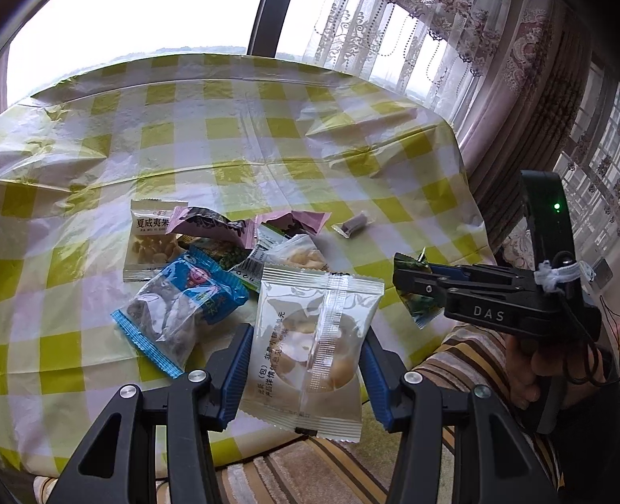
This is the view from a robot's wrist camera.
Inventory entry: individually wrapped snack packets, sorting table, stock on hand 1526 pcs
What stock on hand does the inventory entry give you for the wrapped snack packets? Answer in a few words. 1526 pcs
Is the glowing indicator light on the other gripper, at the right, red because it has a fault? The indicator light on that gripper is green, not red.
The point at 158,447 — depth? Roughly 104 millimeters.
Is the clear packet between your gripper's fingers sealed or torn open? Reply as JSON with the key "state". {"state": "sealed"}
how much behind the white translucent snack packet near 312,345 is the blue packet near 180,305 Roughly 72 millimeters.
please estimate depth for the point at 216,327 Roughly 182 millimeters.
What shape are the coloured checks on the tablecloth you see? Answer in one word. Square
